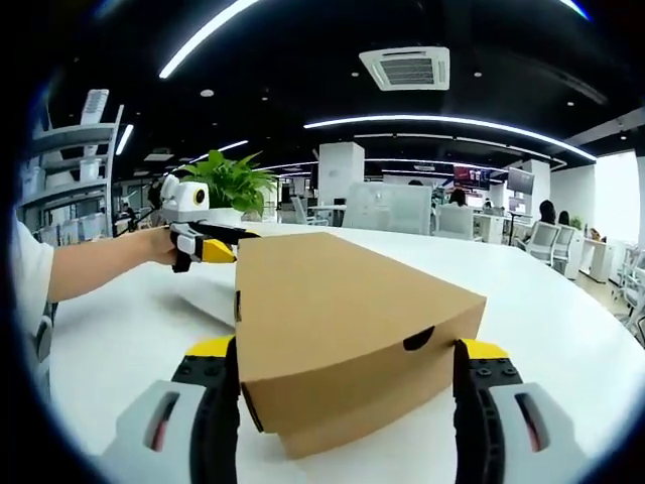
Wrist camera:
How far away from the viewer does pixel column 224, row 146 sit? Give it in millimeters. Roughly is fine.
approximately 4557mm

Which of pixel column 314, row 252 and pixel column 278, row 357 is the camera farther from?
pixel column 314, row 252

Distance from camera to pixel column 501, row 237: does it exceed 7300mm?
no

Camera distance of pixel column 319, row 344? Give it in millimeters. Roughly is fine.
approximately 83mm

Report the depth value at pixel column 304, row 110. Give it in millimeters. Roughly is fine.
approximately 3230mm

How far from the camera would you say pixel column 515, row 307 is? Give it in millimeters. Roughly is fine.
approximately 263mm

How distant is pixel column 515, row 307 from pixel column 319, row 344? Give it in millimeters. Roughly is fine.
approximately 368mm

